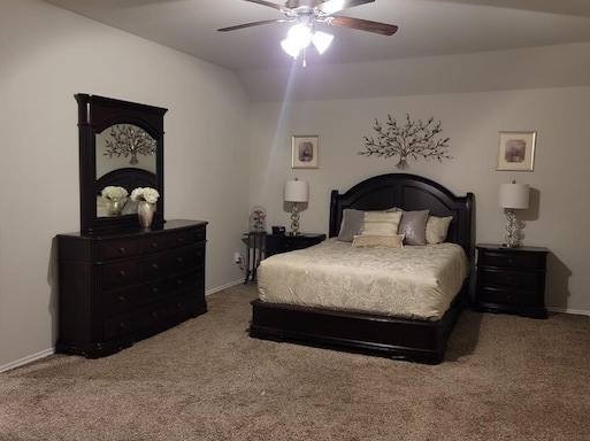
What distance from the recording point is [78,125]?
13.9ft

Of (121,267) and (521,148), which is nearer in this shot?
(121,267)

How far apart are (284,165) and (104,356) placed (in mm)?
3637

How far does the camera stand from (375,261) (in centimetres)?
458

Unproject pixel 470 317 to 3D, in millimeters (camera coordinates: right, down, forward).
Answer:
(1756, 970, 5408)

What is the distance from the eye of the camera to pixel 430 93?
6117mm

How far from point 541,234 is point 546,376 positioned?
2356 mm

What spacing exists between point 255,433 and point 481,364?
1959 millimetres

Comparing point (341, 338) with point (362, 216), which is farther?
point (362, 216)

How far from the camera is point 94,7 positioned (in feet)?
13.1

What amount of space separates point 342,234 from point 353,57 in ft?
6.35

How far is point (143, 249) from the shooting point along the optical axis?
14.5 ft

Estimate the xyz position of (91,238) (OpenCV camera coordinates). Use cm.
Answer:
(-153, 13, 397)

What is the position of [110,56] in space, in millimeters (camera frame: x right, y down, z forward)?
(-1591, -1417, 4534)

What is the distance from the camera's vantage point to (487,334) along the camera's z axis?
15.8 feet

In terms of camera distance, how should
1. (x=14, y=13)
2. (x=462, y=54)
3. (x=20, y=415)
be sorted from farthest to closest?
(x=462, y=54)
(x=14, y=13)
(x=20, y=415)

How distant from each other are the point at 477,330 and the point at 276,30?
324 centimetres

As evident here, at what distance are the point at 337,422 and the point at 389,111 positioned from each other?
417cm

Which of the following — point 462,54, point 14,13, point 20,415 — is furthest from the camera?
point 462,54

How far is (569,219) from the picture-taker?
18.7ft

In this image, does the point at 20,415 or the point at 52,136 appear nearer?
the point at 20,415

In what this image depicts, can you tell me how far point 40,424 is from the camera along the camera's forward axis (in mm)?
2970

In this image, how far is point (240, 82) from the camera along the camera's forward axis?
6.64m
